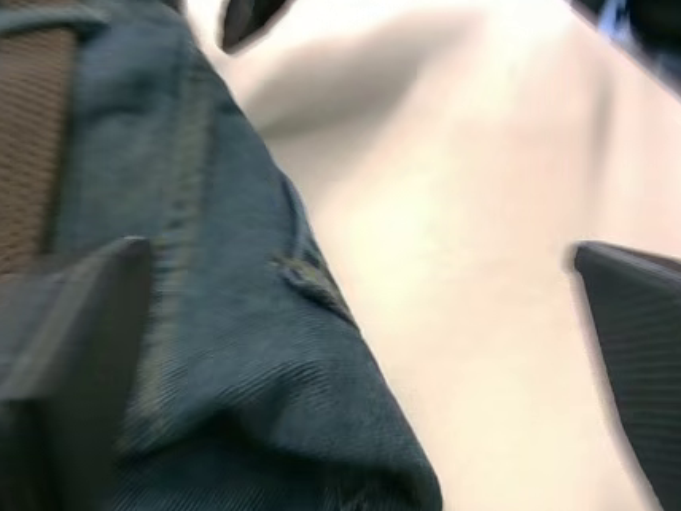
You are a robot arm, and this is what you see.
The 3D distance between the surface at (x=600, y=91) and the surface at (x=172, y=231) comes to 197 millimeters.
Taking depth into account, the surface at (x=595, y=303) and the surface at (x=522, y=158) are 152 millimeters apart.
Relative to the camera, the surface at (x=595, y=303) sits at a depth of 97 millimeters.
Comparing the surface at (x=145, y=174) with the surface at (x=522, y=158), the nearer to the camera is the surface at (x=145, y=174).
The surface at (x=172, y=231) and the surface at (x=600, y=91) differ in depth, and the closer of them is the surface at (x=172, y=231).
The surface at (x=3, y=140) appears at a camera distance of 213 millimeters.
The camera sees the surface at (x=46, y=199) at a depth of 192 millimeters.
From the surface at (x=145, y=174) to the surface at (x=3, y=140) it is 56 millimeters.
